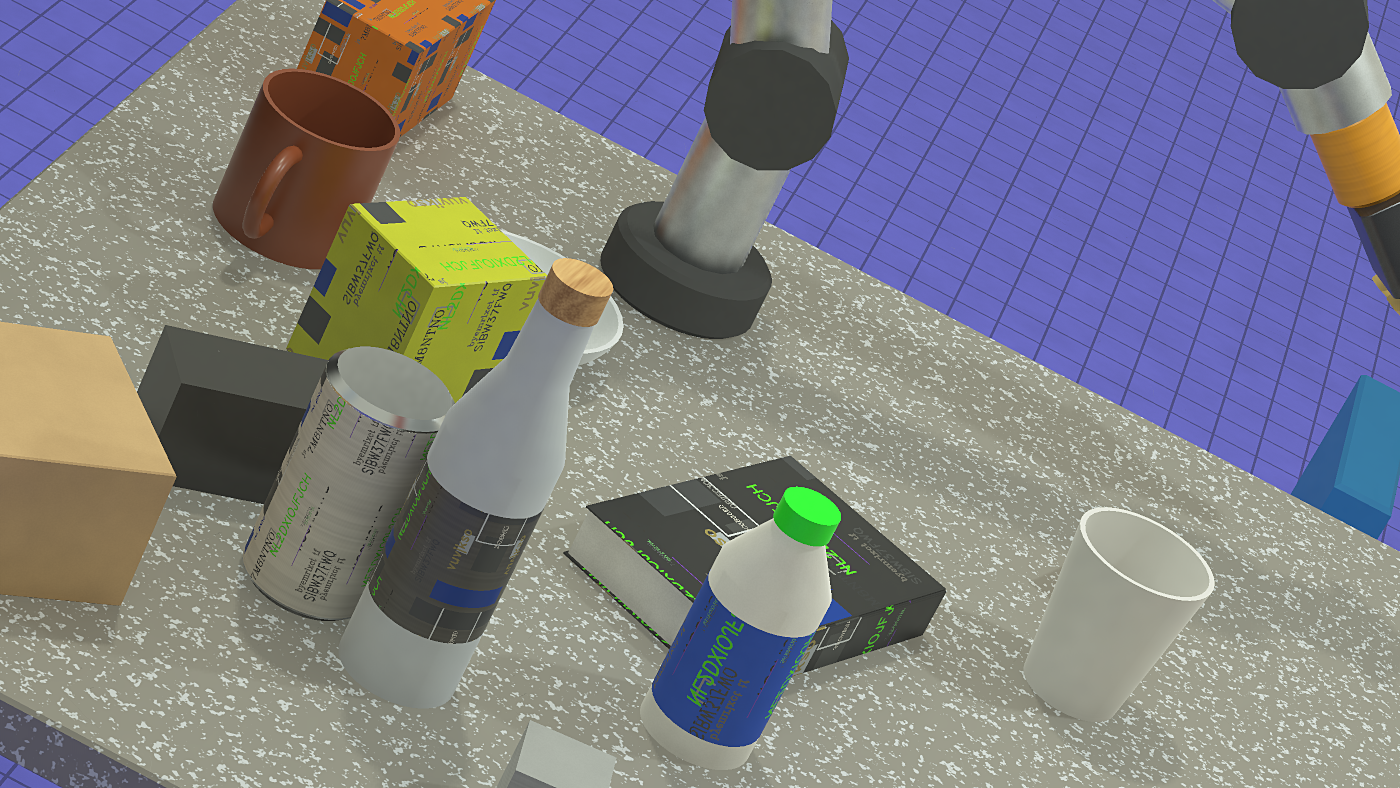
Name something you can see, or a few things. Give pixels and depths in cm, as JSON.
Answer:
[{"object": "cup", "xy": [1113, 612], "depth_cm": 213.9}, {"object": "box", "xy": [421, 289], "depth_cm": 208.3}]

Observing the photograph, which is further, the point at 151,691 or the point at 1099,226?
the point at 1099,226

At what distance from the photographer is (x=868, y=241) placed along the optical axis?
13.628 ft

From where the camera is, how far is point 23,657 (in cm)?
182.9

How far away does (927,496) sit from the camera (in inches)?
91.41

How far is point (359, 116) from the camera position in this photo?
226.9 centimetres

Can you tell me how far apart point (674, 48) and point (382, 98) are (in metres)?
2.002

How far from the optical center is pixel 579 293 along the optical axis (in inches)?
72.09

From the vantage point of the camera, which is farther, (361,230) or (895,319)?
(895,319)

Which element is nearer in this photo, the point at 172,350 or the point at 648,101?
the point at 172,350

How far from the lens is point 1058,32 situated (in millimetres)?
4876

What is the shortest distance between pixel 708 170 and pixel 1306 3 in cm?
35.6

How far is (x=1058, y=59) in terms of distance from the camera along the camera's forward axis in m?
4.802

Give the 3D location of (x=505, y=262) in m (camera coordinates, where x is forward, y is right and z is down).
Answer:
(2.131, -0.102, -0.069)

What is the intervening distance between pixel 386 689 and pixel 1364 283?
285.9 cm

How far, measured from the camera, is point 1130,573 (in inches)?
86.82

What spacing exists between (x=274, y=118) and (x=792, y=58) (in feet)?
0.973

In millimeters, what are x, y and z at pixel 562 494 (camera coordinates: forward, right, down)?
(2151, -73, 53)
